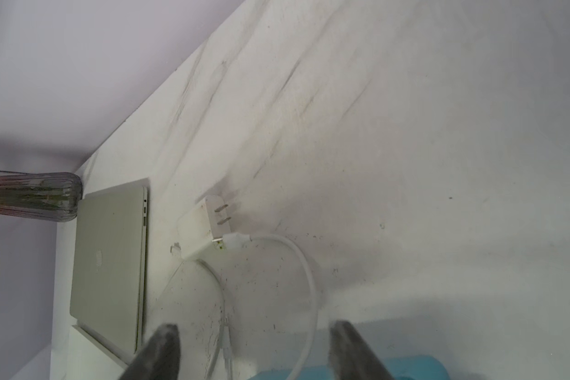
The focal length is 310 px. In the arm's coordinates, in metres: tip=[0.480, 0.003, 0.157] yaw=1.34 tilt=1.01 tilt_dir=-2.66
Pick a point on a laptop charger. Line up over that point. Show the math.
Laptop charger: pixel (201, 229)
Where the gripper would land: (415, 293)
Gap right in the image ≈ -0.191 m
Gap up in the image ≈ 0.038 m
Image right, in the arm's axes = (cos(yaw), sin(yaw)) = (cos(1.34), sin(1.34)) = (0.229, 0.973)
Image up, in the arm's axes = (-sin(yaw), cos(yaw)) = (-0.973, 0.229)
Move = gap right · image right + gap up · image up = -0.191 · (0.229, 0.973) + 0.038 · (-0.973, 0.229) = (-0.081, -0.177) m
Target = tip + move = (0.480, 0.003) + (-0.081, -0.177) = (0.399, -0.174) m
Length of the move = √((-0.081)² + (-0.177)²) = 0.195 m
Lined up already (within 0.02 m)? 0.195 ≥ 0.02, so no
